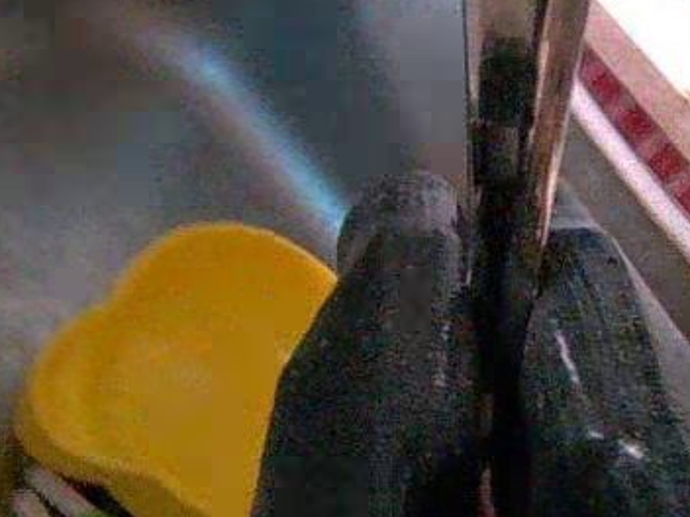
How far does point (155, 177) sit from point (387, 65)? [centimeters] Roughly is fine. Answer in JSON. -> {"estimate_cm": 11}
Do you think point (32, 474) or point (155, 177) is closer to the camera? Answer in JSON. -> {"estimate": "point (32, 474)"}
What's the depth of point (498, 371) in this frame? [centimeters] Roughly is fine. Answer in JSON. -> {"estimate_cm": 7}
